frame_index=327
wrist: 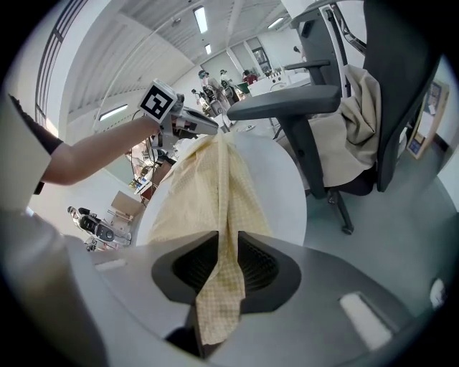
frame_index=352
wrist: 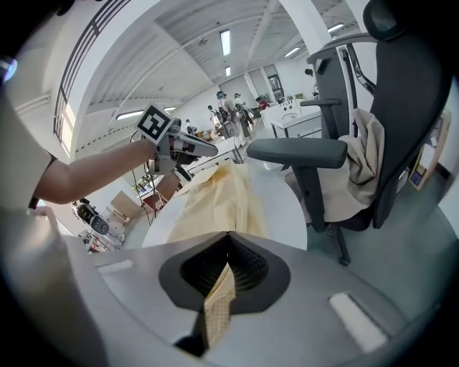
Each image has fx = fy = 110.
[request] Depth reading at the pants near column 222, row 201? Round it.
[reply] 27 centimeters
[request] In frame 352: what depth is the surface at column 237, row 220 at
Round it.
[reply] 21 centimeters
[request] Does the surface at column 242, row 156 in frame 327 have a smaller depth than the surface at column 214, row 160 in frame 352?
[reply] yes
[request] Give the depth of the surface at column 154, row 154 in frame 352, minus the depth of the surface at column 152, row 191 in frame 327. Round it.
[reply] -165 centimeters
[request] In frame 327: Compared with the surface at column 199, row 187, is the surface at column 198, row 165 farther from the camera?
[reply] yes
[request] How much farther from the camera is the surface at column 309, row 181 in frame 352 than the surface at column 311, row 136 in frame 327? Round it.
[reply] 4 centimeters
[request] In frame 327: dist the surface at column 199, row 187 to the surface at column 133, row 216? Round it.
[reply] 408 centimeters
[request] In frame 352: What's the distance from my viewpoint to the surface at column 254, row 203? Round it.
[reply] 23 centimeters
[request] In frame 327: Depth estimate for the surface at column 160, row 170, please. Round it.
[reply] 183 centimeters
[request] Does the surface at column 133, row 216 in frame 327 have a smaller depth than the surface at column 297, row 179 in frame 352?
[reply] no
